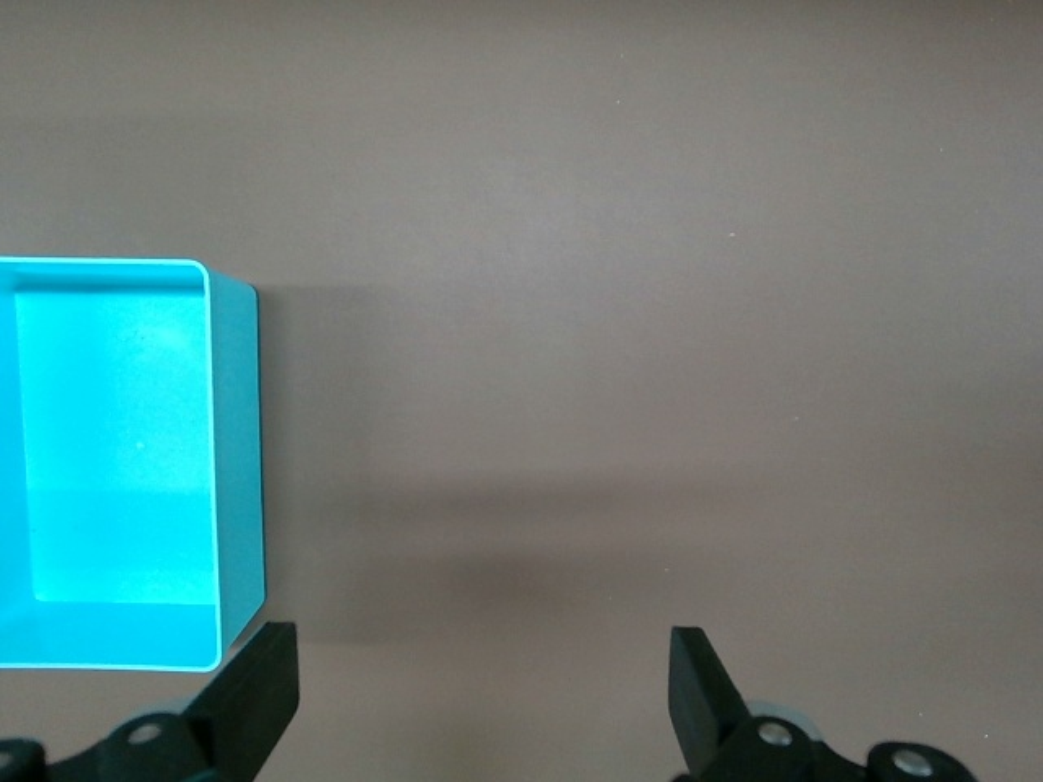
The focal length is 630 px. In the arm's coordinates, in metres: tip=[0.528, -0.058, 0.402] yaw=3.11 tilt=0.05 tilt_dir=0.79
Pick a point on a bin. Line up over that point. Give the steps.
Bin: at (237, 442)
Where the gripper would land: (530, 411)
Error right in the image ≈ -0.242 m
Error up in the image ≈ -0.014 m
Image right, in the arm's axes = (cos(yaw), sin(yaw)) = (cos(3.11), sin(3.11)) = (-1.000, 0.032)
Image up, in the arm's axes = (-sin(yaw), cos(yaw)) = (-0.032, -1.000)
Move = error right × image right + error up × image up = -0.242 × (-1.000, 0.032) + (-0.014) × (-0.032, -1.000) = (0.242, 0.006) m
Goal = tip + move = (0.528, -0.058) + (0.242, 0.006) = (0.770, -0.052) m
Distance to move = √(0.242² + 0.006²) = 0.242 m
Lined up before moving (within 0.02 m)? 0.242 ≥ 0.02, so no
